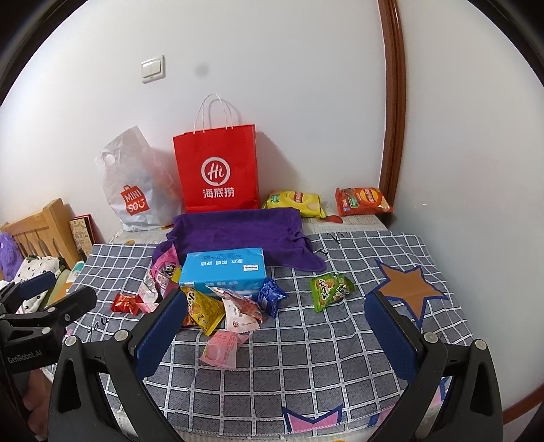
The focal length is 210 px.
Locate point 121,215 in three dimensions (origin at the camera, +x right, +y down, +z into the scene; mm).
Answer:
(-503, -52, 550)

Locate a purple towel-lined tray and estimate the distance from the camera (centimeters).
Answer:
(238, 235), 54.7 centimeters

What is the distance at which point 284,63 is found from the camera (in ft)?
1.603

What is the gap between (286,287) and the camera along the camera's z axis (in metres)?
0.396

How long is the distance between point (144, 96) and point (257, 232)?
1.966ft

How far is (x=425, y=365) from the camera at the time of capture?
0.151 feet

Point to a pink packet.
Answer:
(219, 350)

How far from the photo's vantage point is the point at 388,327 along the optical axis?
0.250 feet

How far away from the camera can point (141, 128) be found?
1.779 feet

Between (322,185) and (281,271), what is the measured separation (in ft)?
1.330

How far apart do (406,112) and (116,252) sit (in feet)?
3.287

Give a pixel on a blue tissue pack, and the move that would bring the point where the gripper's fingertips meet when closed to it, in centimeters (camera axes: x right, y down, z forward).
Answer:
[223, 270], offset (-9.3, 3.2, 22.6)

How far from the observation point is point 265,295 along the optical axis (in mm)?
338

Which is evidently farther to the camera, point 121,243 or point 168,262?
point 121,243

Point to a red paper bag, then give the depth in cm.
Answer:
(218, 170), 55.6 cm

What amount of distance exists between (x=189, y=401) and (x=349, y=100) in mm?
839

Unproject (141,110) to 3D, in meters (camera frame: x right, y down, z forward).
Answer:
(-0.452, -0.405, 0.510)

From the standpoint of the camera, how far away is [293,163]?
0.672 meters

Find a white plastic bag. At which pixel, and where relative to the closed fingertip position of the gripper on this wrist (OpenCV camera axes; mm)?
[136,187], offset (-408, -165, 376)

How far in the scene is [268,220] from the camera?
0.601 meters

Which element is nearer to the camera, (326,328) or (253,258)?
(326,328)

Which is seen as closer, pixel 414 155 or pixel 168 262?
pixel 168 262
